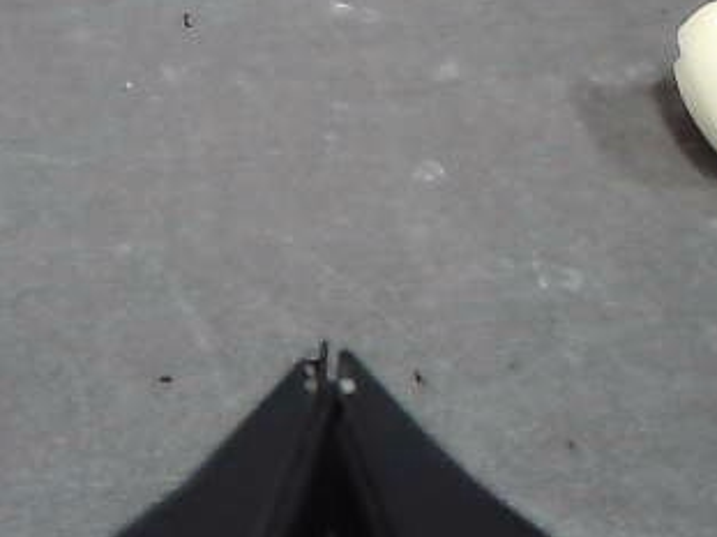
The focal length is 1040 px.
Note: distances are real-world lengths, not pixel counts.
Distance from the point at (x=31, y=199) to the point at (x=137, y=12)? 16.1 cm
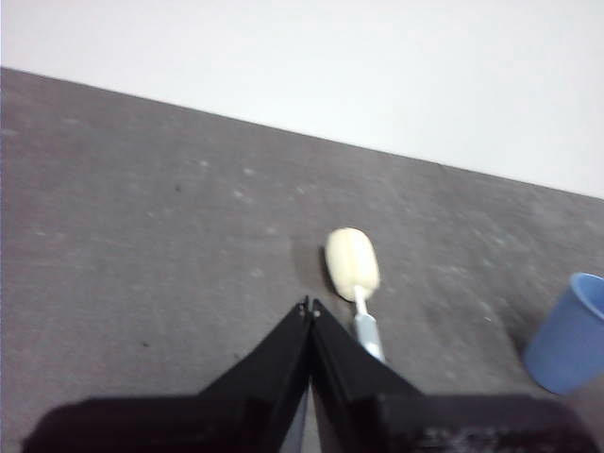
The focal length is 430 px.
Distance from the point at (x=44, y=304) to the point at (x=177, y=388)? 12.8 cm
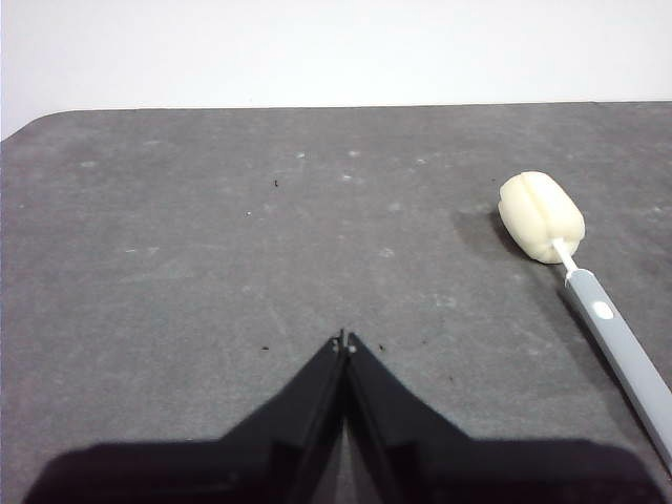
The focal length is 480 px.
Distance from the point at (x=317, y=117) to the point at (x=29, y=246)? 41.4 cm
